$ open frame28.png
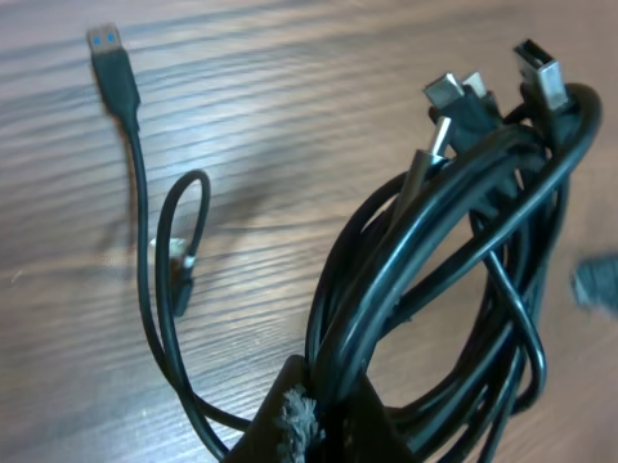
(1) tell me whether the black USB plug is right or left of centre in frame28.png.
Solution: left
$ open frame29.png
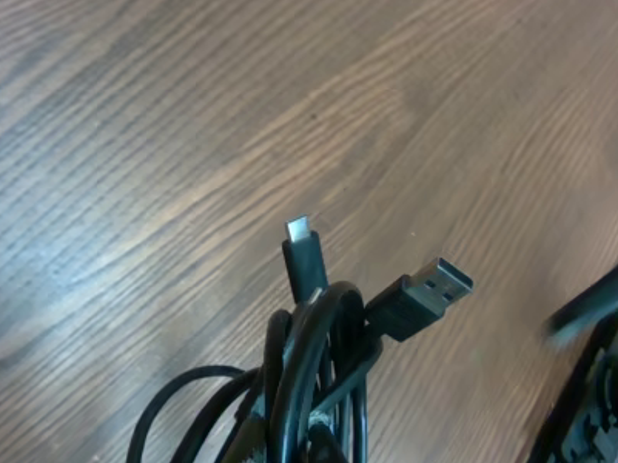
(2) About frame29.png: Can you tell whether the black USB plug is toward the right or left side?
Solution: right
